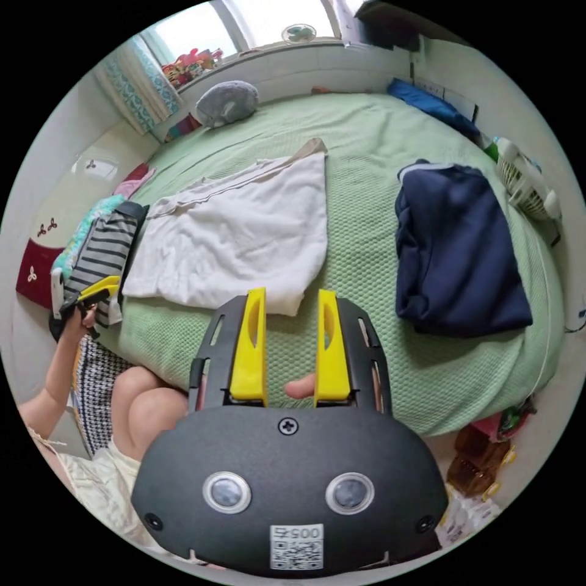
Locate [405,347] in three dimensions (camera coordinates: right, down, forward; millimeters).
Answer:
(145, 68, 192)

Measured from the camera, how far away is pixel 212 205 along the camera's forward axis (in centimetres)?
36.9

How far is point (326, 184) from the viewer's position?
0.941 feet

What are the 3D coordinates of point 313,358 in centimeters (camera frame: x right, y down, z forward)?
(2.3, 8.0, 21.1)

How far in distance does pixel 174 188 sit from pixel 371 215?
713 mm

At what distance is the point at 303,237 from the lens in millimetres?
263

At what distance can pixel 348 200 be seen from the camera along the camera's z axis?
0.862ft

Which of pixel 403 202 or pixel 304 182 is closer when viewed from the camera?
pixel 403 202

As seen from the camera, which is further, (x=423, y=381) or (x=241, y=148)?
(x=241, y=148)

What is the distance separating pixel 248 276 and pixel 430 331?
0.27m

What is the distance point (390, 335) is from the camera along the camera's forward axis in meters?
0.20

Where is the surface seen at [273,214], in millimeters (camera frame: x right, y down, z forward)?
(-40, -151, 293)

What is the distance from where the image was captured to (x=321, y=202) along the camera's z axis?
10.79 inches

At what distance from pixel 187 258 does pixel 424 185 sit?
1.498 ft

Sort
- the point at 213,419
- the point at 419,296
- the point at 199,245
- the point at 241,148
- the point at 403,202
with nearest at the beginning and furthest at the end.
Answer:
the point at 213,419, the point at 419,296, the point at 403,202, the point at 199,245, the point at 241,148

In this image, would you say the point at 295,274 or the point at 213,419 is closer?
the point at 213,419

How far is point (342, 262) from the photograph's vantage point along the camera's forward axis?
0.24 meters

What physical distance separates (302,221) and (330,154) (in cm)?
23.0

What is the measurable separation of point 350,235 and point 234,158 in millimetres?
502

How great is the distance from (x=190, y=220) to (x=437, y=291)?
1.756 feet

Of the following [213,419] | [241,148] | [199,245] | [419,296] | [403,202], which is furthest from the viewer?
[241,148]

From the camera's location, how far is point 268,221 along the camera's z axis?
11.44 inches

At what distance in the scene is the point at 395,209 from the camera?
22.9 cm
